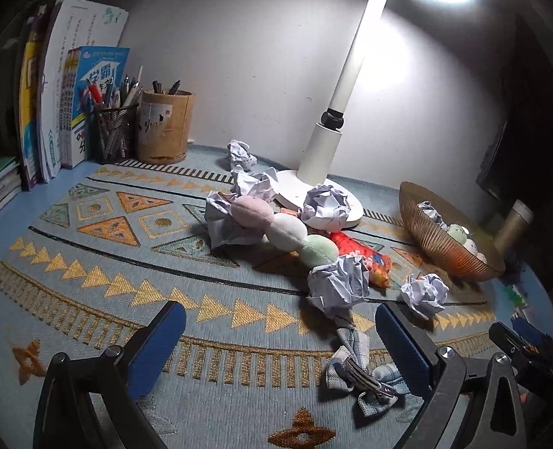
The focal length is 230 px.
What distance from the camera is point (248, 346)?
14.6 cm

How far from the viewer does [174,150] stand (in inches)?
13.37

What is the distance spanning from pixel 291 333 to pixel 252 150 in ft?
1.16

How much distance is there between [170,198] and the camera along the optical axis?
0.890 ft

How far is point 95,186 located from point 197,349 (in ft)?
0.90

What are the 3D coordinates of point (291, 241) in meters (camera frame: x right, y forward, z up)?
(0.013, 0.199, -0.015)

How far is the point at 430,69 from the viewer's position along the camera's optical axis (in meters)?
0.31

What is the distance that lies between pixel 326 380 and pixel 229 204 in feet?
0.57

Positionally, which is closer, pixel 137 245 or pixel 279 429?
pixel 279 429

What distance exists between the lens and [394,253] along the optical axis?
0.31m

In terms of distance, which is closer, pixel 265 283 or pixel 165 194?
pixel 265 283

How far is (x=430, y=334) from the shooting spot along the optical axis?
0.622ft

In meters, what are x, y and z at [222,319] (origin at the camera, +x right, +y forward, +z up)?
(-0.041, 0.159, -0.072)

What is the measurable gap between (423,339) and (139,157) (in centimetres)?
42.8

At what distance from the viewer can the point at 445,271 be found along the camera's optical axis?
31.1 centimetres

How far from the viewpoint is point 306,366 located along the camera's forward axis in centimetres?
14.2

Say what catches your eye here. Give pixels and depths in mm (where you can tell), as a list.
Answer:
- clip [359, 368]: 133 mm
- crumpled paper ball [339, 286]: 164 mm
- patterned mat [96, 271]: 150 mm
- three-part plush toy [285, 231]: 197 mm
- red snack packet [366, 253]

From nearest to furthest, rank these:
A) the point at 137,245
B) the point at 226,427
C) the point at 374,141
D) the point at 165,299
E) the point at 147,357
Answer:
the point at 147,357, the point at 226,427, the point at 165,299, the point at 137,245, the point at 374,141
